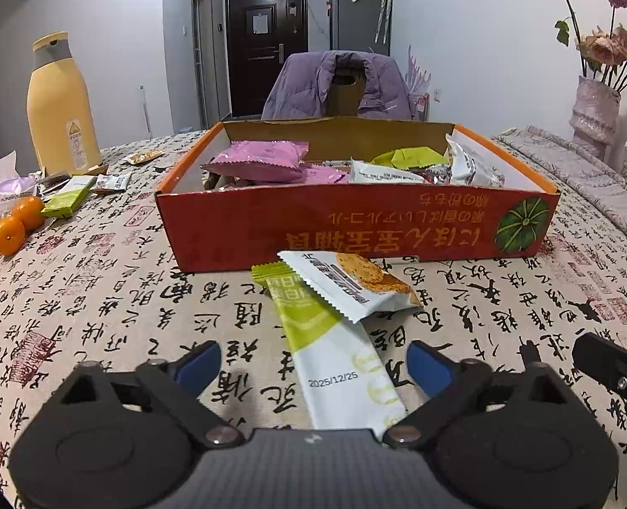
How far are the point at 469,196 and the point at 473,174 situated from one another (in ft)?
0.105

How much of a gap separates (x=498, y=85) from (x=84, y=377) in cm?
151.3

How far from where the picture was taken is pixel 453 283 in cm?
22.1

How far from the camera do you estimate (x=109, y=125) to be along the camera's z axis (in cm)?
227.8

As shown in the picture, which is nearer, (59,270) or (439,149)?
(59,270)

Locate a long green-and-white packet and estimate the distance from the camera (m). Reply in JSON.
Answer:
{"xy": [338, 360], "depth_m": 0.139}

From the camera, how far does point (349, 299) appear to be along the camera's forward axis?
15.7cm

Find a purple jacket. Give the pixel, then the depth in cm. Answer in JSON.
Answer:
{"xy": [304, 85], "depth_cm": 106.9}

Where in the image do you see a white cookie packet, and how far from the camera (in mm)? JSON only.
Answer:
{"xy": [351, 281], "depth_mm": 175}

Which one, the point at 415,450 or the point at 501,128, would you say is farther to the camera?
the point at 501,128

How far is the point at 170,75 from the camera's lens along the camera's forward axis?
2214 millimetres

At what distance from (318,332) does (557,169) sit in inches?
23.56

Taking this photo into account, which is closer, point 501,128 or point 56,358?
point 56,358

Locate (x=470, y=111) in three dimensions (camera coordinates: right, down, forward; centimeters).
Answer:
(79.1, -73.5, 132.5)

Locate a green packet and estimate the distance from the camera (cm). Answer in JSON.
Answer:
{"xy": [67, 197], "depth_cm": 34.0}

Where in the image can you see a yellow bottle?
(62,105)

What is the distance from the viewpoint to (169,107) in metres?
2.291

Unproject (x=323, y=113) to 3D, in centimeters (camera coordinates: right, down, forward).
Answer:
(3.6, -53.9, 110.6)

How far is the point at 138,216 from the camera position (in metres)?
0.319

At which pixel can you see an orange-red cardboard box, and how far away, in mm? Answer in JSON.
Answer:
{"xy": [359, 222], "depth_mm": 213}

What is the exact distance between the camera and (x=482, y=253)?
0.788ft

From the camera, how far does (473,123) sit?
1.307 m

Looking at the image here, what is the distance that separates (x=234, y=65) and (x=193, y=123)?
1.725 metres
